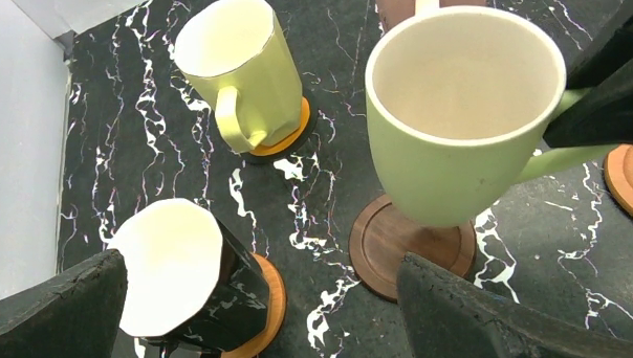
1. Say the depth of the spot at pixel (x=63, y=232). Answer in inches. Just the number.
17.6
2. Relative to the spot at pixel (x=193, y=349), how far back does the spot at pixel (x=346, y=238) sit in inches? Just the number.
3.7
3. Compare the depth of the spot at pixel (x=630, y=8) and the spot at pixel (x=502, y=191); which is closer to the camera?
spot at pixel (x=630, y=8)
4. camera to the spot at pixel (x=219, y=164) distance pls
Answer in inches. Just the number.
17.0
5. Range to the spot at pixel (x=631, y=96) in inches? Just the number.
6.9
6. Report the point-to-point distance between the spot at pixel (x=346, y=238) and the spot at pixel (x=63, y=232). Answer in inches. Just the number.
11.8
7. Roughly how far is the spot at pixel (x=219, y=164) from the spot at pixel (x=502, y=191) in the actual scene in inches? Just the number.
10.8
